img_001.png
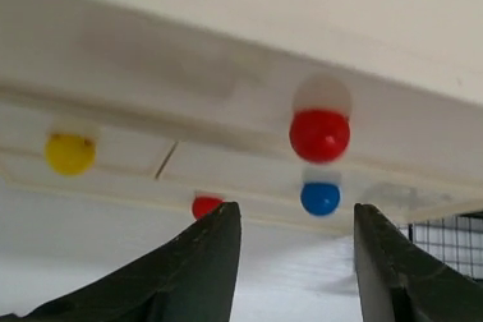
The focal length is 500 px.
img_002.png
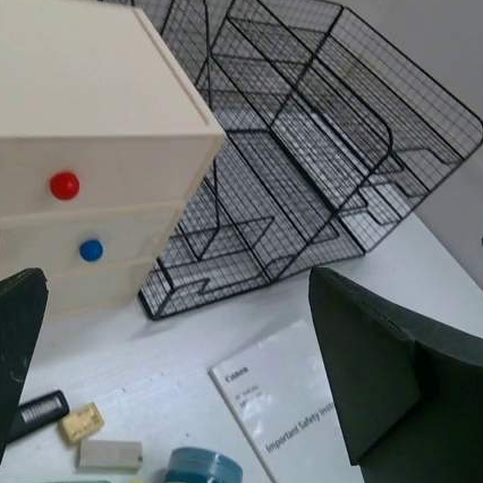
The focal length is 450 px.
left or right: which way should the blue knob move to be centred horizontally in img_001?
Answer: left
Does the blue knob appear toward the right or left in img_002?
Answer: left
